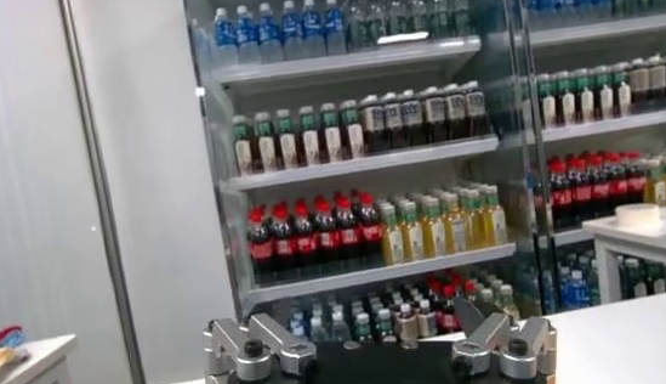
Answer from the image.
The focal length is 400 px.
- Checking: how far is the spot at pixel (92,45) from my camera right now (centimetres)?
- About 175.6 centimetres.
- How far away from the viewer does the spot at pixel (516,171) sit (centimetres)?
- About 125.3 centimetres.
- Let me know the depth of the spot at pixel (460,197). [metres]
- About 1.346 metres.
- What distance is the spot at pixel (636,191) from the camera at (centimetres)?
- About 136.7 centimetres.
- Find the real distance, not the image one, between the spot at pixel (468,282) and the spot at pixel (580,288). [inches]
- About 15.6 inches.
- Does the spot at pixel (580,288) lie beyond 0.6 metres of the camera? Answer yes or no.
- Yes.
